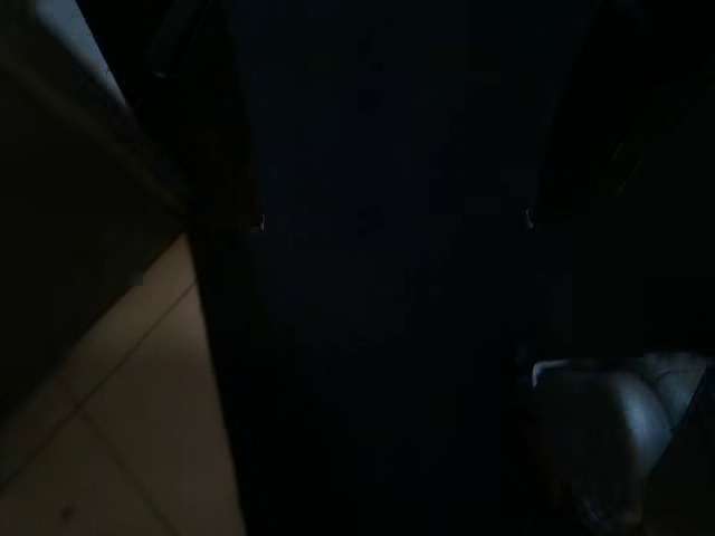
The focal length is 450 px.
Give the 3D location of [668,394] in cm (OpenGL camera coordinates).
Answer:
(21.1, -9.0, -30.9)

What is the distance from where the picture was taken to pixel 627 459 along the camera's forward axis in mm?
291

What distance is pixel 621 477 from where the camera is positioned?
29.2cm

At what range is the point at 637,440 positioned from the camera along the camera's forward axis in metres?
0.29

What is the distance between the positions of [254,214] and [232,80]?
0.03 m

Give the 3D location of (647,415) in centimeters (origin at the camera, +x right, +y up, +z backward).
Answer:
(18.9, -10.1, -29.7)

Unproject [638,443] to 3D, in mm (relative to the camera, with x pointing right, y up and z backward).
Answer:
(178, -115, -288)

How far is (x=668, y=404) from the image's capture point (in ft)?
0.98

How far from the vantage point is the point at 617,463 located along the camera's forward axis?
29.6cm

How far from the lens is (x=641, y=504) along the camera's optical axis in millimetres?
262

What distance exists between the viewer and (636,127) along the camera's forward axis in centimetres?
7.1

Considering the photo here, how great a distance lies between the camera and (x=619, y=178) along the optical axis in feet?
0.27

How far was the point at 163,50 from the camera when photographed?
0.198ft

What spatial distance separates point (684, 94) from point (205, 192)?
0.08 meters
